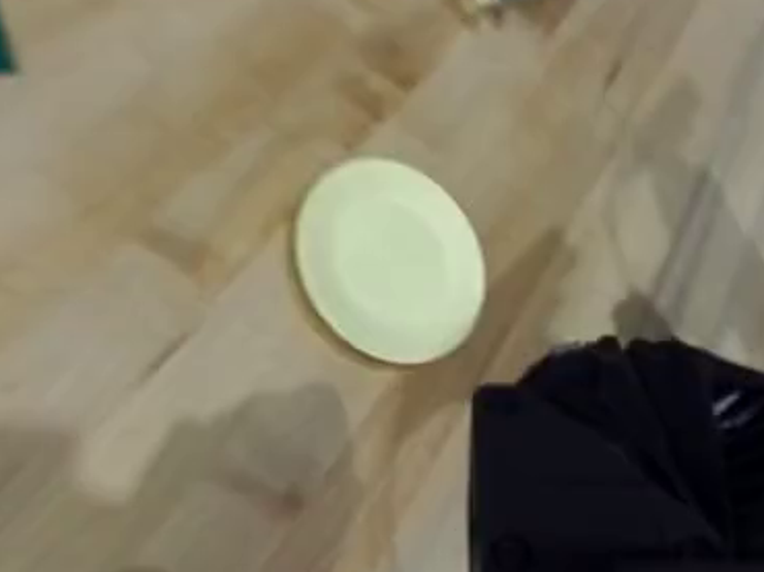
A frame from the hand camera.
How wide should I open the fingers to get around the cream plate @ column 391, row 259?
The cream plate @ column 391, row 259 measures 11.6 cm across.
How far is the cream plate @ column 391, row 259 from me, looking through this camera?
The image puts the cream plate @ column 391, row 259 at a depth of 40.4 cm.
